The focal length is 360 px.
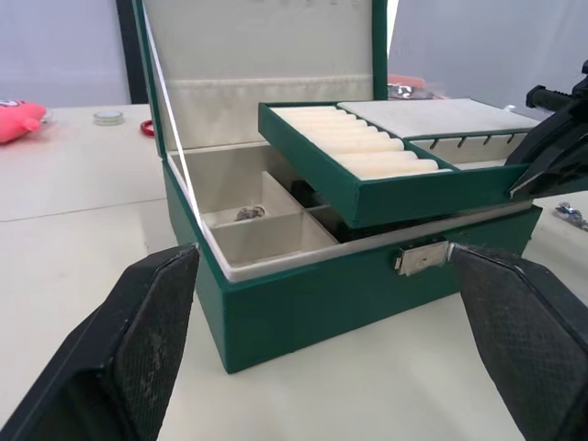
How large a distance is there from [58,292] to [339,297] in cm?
18.5

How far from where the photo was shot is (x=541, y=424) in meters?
0.066

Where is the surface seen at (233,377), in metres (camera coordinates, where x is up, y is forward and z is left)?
(-0.081, 0.188, 0.031)

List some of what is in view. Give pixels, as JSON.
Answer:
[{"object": "small silvery chain", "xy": [248, 213]}]

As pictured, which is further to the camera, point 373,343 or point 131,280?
point 373,343

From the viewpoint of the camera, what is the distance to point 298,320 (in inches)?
7.46

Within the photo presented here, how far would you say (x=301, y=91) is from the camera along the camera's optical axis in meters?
0.348

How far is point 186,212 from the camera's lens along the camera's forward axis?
0.215 metres

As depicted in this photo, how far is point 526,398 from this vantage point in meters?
0.070

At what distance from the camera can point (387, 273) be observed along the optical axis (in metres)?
0.204

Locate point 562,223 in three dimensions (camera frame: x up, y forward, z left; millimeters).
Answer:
(-4, 359, -269)

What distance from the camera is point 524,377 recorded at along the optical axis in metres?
0.070

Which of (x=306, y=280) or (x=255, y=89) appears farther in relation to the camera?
(x=255, y=89)

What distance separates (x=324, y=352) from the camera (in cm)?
20.5

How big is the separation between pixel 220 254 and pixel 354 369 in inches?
3.77

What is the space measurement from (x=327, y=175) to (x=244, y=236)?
8.7 cm

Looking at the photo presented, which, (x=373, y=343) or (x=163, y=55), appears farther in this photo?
(x=163, y=55)

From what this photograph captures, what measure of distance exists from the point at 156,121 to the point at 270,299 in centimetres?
18.8
